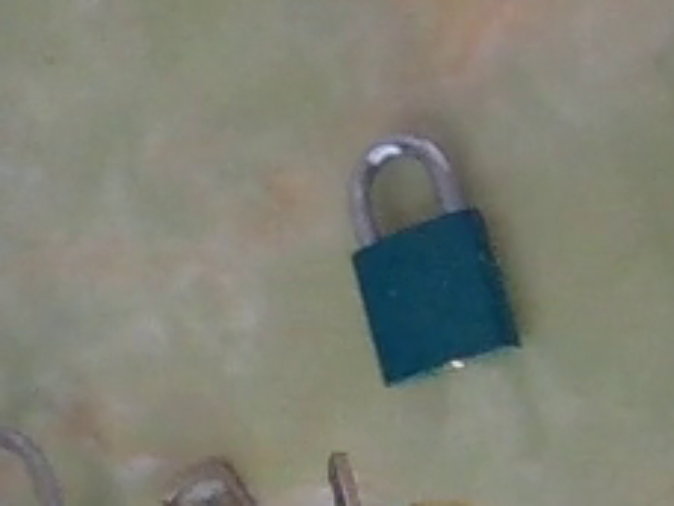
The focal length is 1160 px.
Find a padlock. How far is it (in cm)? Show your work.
Pixel: (433, 285)
Endpoints: (355, 271), (486, 233)
Size in the image = √((486 − 355)² + (271 − 233)²) = 136 px
True size ≈ 2.4 cm
Depth = focal length × true size / size in the image = 1160 × 2.4 / 136 = 20.5 cm
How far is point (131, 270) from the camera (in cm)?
24.1
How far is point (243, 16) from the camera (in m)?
0.236
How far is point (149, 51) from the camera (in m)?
0.247
